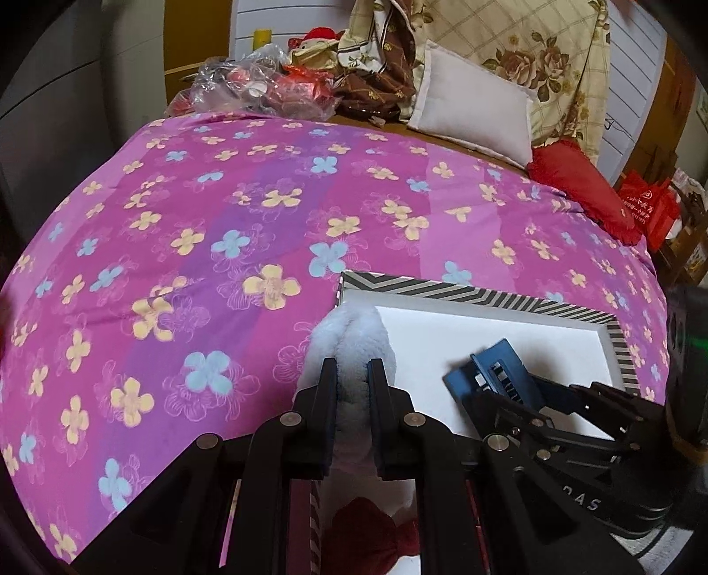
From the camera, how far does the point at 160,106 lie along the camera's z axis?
77.8 cm

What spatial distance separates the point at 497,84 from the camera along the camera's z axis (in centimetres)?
58.7

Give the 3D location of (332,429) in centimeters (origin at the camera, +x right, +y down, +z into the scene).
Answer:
(-0.7, 4.5, 8.5)

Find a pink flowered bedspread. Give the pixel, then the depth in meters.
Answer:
[199,221], 0.258 meters

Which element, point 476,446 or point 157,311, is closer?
point 476,446

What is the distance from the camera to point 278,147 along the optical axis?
1.266ft

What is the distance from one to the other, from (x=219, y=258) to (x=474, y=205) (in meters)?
0.329

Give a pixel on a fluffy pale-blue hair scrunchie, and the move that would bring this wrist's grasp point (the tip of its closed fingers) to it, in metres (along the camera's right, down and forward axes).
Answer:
(354,323), offset (0.000, -0.021, 0.007)

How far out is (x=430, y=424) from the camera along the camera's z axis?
7.5 cm

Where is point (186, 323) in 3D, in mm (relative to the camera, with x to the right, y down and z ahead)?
(-133, 21, 186)

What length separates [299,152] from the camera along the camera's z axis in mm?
382

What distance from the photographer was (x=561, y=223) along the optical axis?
39.3 cm

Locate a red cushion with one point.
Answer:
(584,186)

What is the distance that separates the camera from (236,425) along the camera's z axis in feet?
0.493

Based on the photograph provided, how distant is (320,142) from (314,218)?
0.230m

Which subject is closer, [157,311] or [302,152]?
[157,311]

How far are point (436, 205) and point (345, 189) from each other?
0.394 feet

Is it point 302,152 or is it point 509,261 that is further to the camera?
point 302,152

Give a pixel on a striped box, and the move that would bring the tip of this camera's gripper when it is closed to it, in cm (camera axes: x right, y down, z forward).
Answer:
(487, 297), offset (10.9, -3.5, 7.4)

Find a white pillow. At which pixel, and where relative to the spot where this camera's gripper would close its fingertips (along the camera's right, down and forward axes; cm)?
(469,102), offset (33.5, -60.2, 45.9)

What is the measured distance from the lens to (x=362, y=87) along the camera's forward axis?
1.863ft

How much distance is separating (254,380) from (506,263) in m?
0.292
